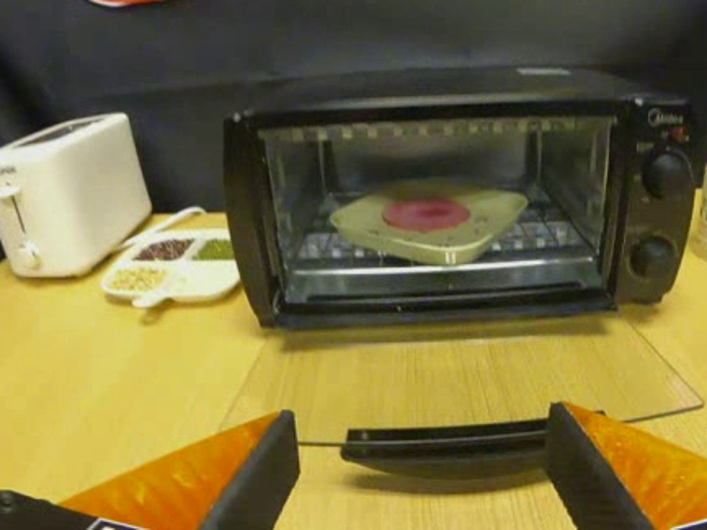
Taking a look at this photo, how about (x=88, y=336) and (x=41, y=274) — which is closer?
(x=88, y=336)

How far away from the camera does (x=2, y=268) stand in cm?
54.6

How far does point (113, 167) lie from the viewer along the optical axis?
0.561m

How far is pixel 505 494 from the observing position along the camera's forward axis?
246 mm

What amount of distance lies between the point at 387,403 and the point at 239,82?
546 mm

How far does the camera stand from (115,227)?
0.563 metres

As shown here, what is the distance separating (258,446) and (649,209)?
0.310m

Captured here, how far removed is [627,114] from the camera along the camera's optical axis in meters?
0.290

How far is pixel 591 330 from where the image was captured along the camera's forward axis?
36.5cm

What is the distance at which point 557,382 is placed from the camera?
322mm

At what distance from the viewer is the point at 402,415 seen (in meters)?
0.319

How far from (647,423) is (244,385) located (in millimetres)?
268

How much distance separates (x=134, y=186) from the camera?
0.616 metres

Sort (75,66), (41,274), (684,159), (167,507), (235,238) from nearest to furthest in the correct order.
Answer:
(167,507) < (684,159) < (235,238) < (41,274) < (75,66)

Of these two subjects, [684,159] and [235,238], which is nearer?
[684,159]

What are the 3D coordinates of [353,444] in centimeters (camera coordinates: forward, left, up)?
(24.5, 0.2, -10.1)

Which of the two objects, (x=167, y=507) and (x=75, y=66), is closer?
(x=167, y=507)

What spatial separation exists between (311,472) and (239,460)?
0.176 m

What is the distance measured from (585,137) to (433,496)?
0.984ft

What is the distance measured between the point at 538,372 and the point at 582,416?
0.707 feet

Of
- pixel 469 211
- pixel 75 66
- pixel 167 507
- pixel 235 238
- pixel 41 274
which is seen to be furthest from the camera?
pixel 75 66

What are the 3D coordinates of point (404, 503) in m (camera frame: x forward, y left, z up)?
(0.251, -0.022, -0.145)

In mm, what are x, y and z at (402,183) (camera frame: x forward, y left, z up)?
(510, -48, 92)
